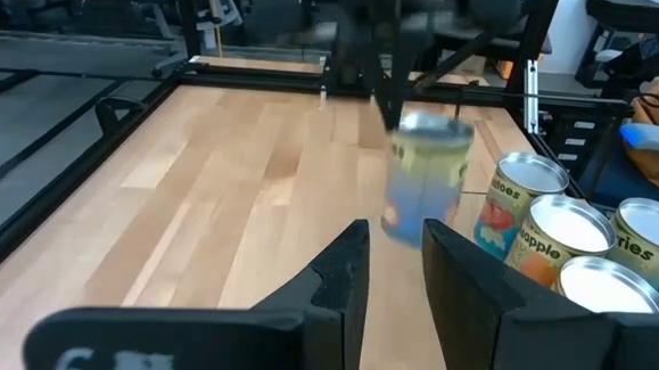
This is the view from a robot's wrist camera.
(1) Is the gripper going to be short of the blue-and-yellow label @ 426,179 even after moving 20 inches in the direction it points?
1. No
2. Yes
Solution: 1
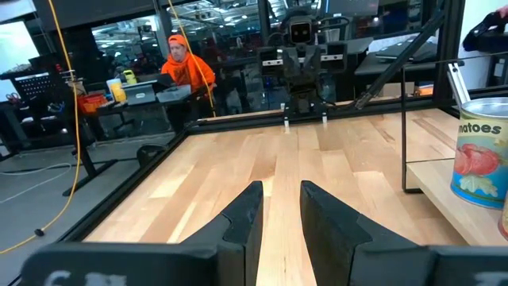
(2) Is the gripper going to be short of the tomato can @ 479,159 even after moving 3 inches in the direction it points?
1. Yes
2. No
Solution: 1
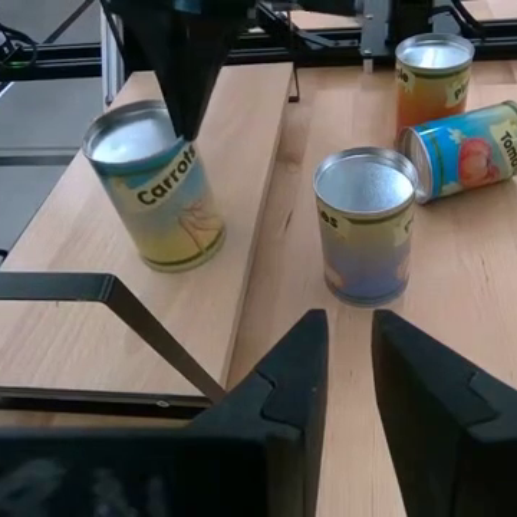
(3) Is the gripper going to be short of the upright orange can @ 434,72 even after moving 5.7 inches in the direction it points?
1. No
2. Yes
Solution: 2
